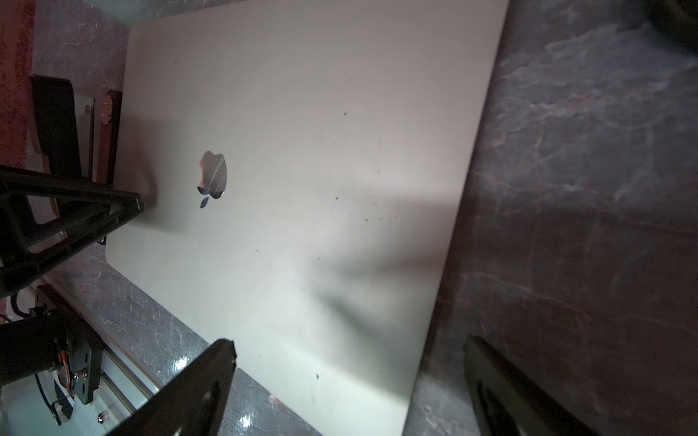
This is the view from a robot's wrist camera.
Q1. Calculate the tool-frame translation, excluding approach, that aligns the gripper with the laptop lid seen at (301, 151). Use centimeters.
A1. 2.4 cm to the left, 5.7 cm up

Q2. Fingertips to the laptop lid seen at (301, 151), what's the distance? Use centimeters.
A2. 9.3 cm

